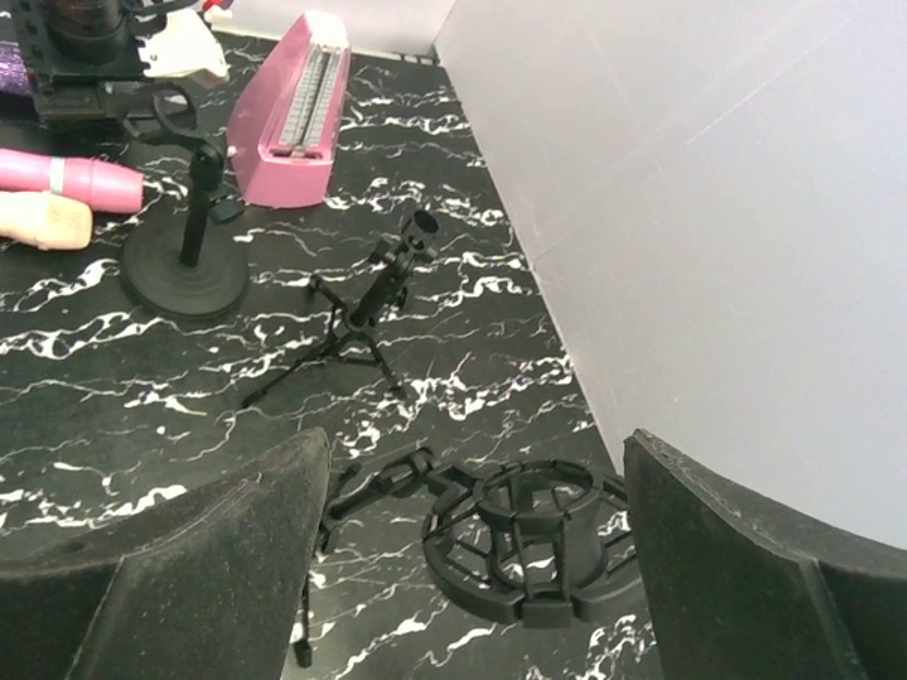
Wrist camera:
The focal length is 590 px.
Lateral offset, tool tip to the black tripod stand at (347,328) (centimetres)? The side offset from the fingertips to the black tripod stand at (347,328) works out to 12.0 centimetres left.
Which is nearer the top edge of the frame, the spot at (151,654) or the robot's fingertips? The robot's fingertips are closer to the top edge than the spot at (151,654).
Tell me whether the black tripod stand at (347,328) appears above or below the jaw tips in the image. In the image, the black tripod stand at (347,328) is above the jaw tips.
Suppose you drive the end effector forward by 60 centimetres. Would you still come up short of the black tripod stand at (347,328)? nope
